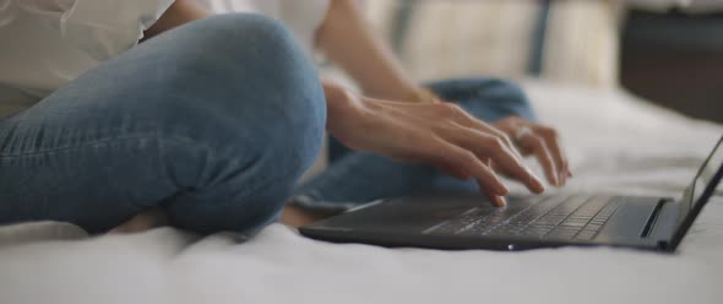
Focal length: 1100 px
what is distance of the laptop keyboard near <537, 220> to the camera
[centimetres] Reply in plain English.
The range from the camera to the laptop keyboard near <537, 220> is 72.0 centimetres.
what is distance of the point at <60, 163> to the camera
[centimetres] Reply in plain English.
The range from the camera to the point at <60, 163> is 65.1 centimetres.
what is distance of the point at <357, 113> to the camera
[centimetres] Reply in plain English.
The range from the camera to the point at <357, 113> is 76.5 centimetres.
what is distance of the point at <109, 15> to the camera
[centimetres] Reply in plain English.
The range from the camera to the point at <109, 15> is 73.2 centimetres.
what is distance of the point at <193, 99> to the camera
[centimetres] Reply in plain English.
The range from the camera to the point at <193, 99> is 63.6 centimetres.
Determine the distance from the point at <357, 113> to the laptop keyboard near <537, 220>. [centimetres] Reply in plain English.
The segment joining the point at <357, 113> and the laptop keyboard near <537, 220> has a length of 14.6 centimetres.
